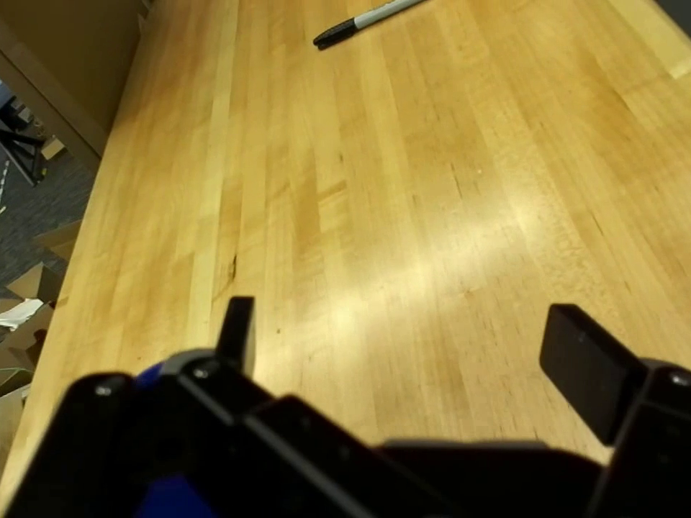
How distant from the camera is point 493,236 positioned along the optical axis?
1.079 feet

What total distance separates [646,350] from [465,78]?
252 mm

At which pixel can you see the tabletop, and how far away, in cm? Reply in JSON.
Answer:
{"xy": [404, 216], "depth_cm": 37.6}

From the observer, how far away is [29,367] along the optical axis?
228.1 centimetres

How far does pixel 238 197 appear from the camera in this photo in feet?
1.652

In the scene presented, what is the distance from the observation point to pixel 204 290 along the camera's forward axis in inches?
17.60

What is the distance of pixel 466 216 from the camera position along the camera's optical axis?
1.140 ft

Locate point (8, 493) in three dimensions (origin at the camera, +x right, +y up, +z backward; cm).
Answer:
(-28.3, -19.8, -42.4)

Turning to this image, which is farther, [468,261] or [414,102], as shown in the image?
[414,102]

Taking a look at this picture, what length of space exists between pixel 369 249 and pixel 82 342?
0.311m

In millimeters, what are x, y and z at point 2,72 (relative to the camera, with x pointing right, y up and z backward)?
(-472, 258, -693)

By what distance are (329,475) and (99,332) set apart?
47.7 centimetres

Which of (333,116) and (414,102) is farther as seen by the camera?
(333,116)

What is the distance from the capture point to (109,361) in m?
0.458

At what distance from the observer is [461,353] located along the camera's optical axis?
298mm

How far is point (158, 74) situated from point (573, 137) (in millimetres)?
683

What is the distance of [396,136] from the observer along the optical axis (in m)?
0.427

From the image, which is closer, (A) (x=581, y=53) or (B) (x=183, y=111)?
(A) (x=581, y=53)
